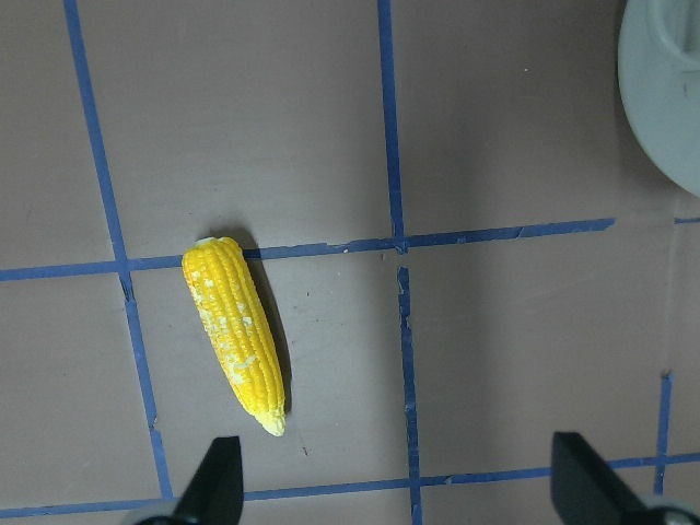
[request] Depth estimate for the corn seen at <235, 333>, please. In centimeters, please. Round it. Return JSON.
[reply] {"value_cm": 41}
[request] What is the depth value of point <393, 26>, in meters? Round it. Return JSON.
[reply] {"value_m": 0.39}
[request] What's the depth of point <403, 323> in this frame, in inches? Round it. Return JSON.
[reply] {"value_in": 18}
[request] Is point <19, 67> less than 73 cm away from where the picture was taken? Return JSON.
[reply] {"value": true}
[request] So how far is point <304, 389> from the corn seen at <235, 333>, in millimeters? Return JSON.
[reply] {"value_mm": 96}
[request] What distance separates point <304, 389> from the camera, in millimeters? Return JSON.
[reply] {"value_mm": 468}
